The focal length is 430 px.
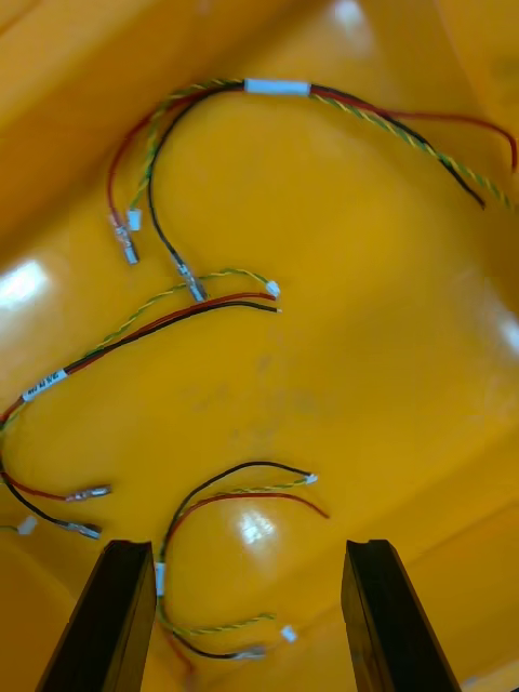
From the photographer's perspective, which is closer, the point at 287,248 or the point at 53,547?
the point at 287,248

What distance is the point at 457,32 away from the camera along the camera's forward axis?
0.160m

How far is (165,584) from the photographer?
0.771 feet

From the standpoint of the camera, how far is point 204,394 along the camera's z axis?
20.1 centimetres

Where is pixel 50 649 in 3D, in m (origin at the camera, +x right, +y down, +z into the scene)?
(-0.098, 0.149, 0.206)

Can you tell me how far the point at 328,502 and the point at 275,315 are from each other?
0.107m

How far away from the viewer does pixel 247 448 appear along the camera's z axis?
212mm

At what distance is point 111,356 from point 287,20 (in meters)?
0.151

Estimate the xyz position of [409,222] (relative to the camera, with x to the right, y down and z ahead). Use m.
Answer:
(0.069, -0.053, 0.184)

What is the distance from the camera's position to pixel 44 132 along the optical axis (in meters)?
0.122

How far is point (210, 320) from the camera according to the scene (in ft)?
0.625

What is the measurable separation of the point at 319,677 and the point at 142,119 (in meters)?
0.291

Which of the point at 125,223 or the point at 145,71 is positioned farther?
the point at 125,223

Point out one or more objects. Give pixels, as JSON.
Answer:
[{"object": "loose cable", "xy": [234, 496]}]

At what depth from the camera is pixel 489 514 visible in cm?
23.7

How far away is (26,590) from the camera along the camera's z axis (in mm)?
213

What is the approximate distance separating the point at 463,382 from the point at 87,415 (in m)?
0.183

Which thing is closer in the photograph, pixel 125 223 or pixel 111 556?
pixel 111 556
